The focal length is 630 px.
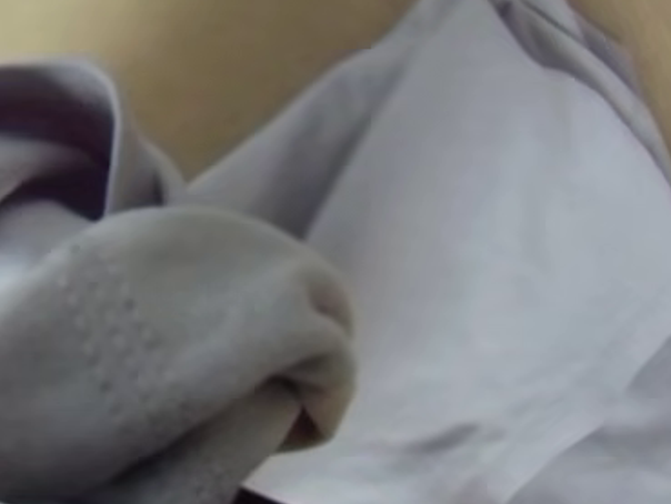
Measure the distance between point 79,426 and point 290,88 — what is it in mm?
167

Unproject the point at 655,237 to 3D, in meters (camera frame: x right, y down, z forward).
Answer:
(0.121, -0.008, 0.212)

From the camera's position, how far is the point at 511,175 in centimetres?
21.1

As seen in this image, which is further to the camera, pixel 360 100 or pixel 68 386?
pixel 360 100

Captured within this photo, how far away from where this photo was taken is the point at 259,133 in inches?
8.33

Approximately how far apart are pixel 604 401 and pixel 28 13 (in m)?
0.264

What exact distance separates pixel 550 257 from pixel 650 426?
77 mm

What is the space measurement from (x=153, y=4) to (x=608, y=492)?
0.250 metres

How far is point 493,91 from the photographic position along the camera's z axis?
21.3 cm

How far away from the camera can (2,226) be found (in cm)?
9.4

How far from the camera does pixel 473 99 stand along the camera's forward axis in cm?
21.3

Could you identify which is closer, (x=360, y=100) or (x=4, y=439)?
(x=4, y=439)

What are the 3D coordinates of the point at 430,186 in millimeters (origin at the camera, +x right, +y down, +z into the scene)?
(33, -22, 212)

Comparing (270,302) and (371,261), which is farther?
(371,261)

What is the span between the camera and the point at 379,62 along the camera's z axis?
214mm

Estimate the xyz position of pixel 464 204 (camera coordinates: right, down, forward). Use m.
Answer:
(0.045, -0.016, 0.212)

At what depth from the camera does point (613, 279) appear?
0.212 m

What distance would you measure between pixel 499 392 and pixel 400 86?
10.9 centimetres

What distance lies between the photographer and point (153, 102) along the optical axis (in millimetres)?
217

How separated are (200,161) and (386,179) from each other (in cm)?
6.5

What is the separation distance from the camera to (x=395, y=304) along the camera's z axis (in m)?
0.210
